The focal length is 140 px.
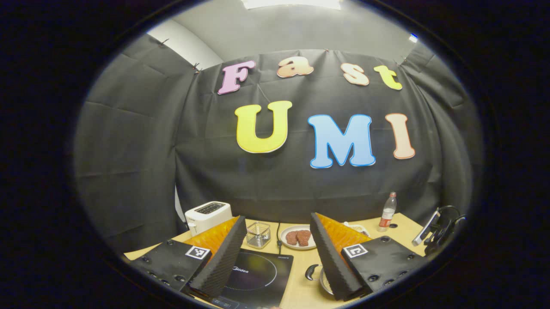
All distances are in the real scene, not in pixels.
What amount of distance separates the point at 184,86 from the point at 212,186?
1005 mm

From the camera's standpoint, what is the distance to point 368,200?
58.1 cm

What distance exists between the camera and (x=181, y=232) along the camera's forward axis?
2.299 feet

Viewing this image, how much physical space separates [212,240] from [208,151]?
0.829 meters

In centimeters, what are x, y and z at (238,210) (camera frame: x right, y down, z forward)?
(-21.9, 36.4, 75.0)

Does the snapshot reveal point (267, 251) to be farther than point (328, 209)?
No

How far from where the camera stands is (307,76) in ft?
2.417

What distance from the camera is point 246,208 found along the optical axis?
2.429ft

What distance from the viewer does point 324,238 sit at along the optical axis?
0.291 feet

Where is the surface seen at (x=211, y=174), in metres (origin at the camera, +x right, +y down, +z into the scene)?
(-0.399, 0.129, 0.800)

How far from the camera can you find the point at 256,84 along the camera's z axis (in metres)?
0.811

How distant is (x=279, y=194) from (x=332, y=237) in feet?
2.093

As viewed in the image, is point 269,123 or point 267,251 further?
point 269,123

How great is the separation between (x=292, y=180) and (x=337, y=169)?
24.0 centimetres

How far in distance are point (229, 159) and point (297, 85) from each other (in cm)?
66.9

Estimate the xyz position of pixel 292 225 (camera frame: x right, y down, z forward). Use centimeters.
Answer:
(9.9, 42.1, 65.9)

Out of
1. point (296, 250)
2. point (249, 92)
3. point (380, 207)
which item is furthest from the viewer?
point (249, 92)

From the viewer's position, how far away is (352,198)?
60.5 cm

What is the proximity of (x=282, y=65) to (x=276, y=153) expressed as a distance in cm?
73.5

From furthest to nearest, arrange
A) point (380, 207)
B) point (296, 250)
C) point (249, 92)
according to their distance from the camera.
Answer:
1. point (249, 92)
2. point (380, 207)
3. point (296, 250)

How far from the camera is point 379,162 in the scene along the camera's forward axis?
1.918 ft

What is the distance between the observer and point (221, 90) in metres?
0.875
